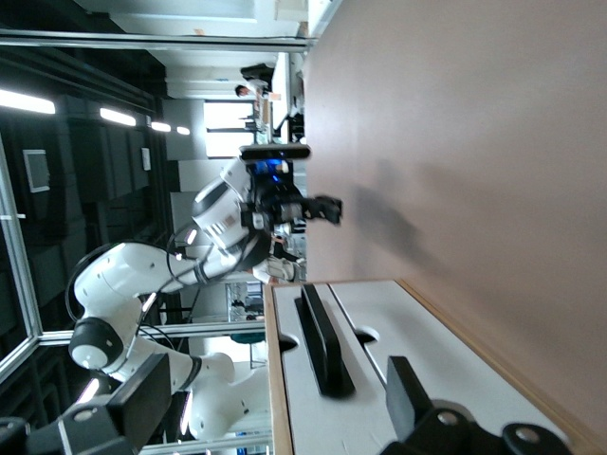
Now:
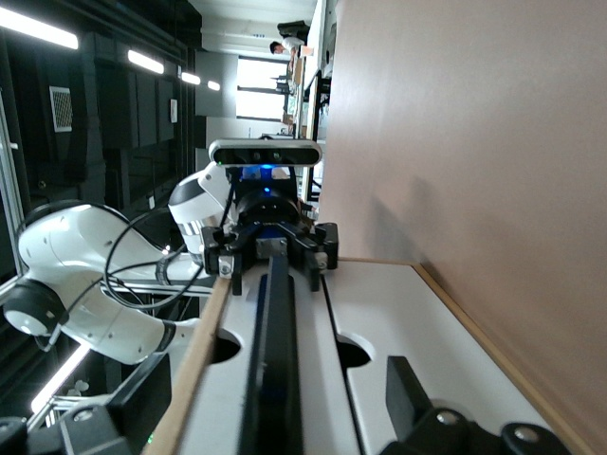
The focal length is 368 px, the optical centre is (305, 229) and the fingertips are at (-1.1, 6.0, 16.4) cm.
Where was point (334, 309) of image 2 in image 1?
[348, 314]
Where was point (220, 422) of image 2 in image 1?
[303, 377]
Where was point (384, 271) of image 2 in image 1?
[376, 286]
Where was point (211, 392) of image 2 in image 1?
[290, 365]
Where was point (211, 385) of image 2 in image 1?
[290, 362]
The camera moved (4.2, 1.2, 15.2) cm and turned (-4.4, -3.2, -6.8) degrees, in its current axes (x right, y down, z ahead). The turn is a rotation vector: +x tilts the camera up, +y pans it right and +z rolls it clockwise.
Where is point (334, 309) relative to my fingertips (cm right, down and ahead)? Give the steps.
Match in image 1: (348, 314)
Lens distortion: small
With the camera's turn undone = (348, 314) rotated by (4.4, 3.2, 6.8) degrees = (359, 291)
Disparity in x = 359 - 334 = 25 px
Pixels from centre = 359 - 305 = 54 px
Depth = (focal length × move right - pixels from centre × move ahead) / disparity = (368 × 4.2 - 54 × 15.2) / 25 = (1545.6 - 820.8) / 25 = 724.8 / 25 = 29.0 cm
Right of the camera = (x - centre x) × depth / focal length = (334 - 305) × 29.0 / 368 = 2.3 cm
Down from the camera = (y - centre y) × depth / focal length = (309 - 229) × 29.0 / 368 = 6.3 cm
From the fingertips = (right, down, depth) - fingertips = (2.3, 6.3, 29.0) - (-1.1, 6.0, 16.4) = (3.4, 0.3, 12.6) cm
Between the fingers? no
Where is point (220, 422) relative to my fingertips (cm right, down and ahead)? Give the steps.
Match in image 1: (303, 377)
Lens distortion: small
With the camera's turn undone = (303, 377) rotated by (4.4, 3.2, 6.8) degrees = (308, 345)
Disparity in x = 308 - 220 = 88 px
Pixels from centre = 308 - 305 = 3 px
Depth = (focal length × move right - pixels from centre × move ahead) / disparity = (368 × 4.2 - 3 × 15.2) / 88 = (1545.6 - 45.6) / 88 = 1500 / 88 = 17.0 cm
Right of the camera = (x - centre x) × depth / focal length = (220 - 305) × 17.0 / 368 = -3.9 cm
Down from the camera = (y - centre y) × depth / focal length = (422 - 229) × 17.0 / 368 = 8.9 cm
From the fingertips = (right, down, depth) - fingertips = (-3.9, 8.9, 17.0) - (-1.1, 6.0, 16.4) = (-2.8, 2.9, 0.6) cm
Between the fingers? no
